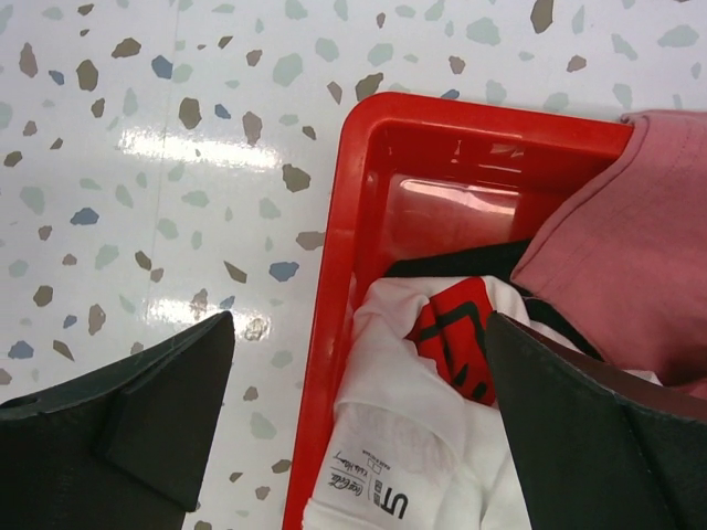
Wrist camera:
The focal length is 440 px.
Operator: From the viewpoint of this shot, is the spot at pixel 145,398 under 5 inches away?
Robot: yes
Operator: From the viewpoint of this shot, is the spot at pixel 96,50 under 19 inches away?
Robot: yes
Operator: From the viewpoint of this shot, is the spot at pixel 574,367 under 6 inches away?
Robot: yes
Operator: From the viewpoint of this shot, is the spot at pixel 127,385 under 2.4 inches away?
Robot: no
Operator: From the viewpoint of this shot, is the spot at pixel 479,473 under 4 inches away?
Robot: no
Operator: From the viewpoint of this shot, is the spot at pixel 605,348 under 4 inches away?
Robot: no
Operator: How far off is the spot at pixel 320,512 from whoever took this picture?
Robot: 7.1 inches
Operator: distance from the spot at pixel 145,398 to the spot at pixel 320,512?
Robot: 4.8 inches
